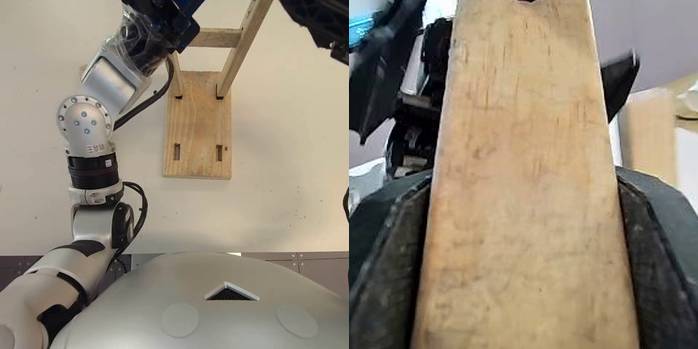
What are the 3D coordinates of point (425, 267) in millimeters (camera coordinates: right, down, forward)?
(-20, 19, 73)

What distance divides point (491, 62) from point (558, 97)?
2.1 cm

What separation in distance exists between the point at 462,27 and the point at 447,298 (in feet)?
0.244

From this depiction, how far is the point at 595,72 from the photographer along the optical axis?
9.9 cm

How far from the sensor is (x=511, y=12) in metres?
0.108

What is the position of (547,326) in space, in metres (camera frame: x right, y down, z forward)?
(0.004, 0.028, 0.068)

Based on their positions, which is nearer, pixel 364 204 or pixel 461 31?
pixel 364 204

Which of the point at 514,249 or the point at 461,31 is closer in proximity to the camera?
the point at 514,249

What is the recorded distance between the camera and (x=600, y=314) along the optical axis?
7.0 cm

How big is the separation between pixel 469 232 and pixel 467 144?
0.073 ft

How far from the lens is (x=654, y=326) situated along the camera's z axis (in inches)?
2.47

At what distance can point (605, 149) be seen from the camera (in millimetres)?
88

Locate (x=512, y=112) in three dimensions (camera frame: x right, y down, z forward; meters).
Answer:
(-0.003, -0.015, 0.092)

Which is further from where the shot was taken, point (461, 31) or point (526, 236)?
point (461, 31)

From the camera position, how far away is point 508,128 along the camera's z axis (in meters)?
0.090

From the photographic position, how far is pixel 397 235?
0.222ft

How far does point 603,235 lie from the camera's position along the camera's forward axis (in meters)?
0.077

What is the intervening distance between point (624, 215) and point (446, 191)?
3.9 cm

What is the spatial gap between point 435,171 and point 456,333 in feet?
0.117

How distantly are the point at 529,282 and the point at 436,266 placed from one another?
18mm

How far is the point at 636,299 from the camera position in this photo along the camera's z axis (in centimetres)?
7.1
